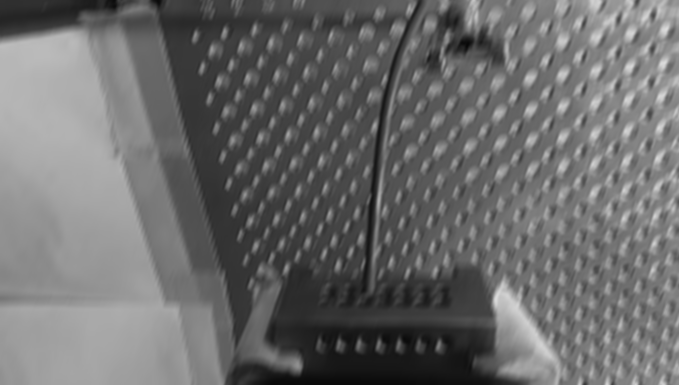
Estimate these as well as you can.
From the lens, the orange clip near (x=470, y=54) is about two hundred thirty-seven millimetres away.
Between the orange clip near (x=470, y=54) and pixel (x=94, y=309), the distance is three hundred ninety-two millimetres.
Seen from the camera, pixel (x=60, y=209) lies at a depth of four hundred seventy-six millimetres.
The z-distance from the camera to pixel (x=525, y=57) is three hundred eighty-six millimetres.
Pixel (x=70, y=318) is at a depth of five hundred thirteen millimetres.
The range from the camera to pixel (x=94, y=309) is five hundred five millimetres.
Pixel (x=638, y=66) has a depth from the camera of three hundred seventy-eight millimetres.
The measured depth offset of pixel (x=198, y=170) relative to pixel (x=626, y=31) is seventy-five millimetres.
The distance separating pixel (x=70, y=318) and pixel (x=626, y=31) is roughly four hundred sixty millimetres.
